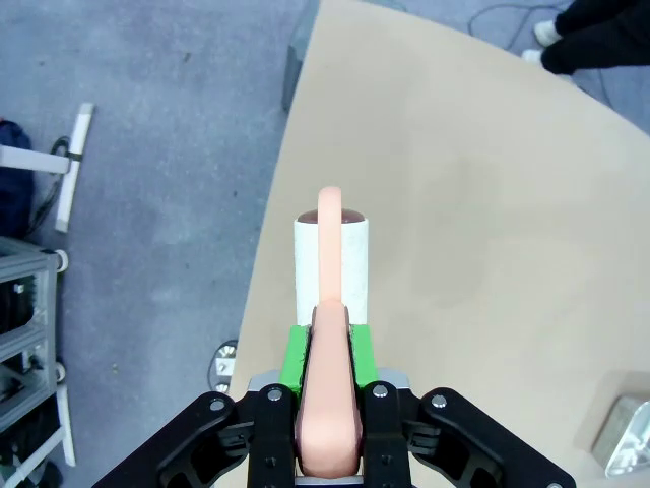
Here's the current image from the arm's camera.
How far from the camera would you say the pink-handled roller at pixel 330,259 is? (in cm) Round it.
17

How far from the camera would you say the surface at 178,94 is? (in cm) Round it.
117

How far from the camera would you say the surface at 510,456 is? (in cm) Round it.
8

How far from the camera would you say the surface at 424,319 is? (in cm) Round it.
36

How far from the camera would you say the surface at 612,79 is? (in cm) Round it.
120

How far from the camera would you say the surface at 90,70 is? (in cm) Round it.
114

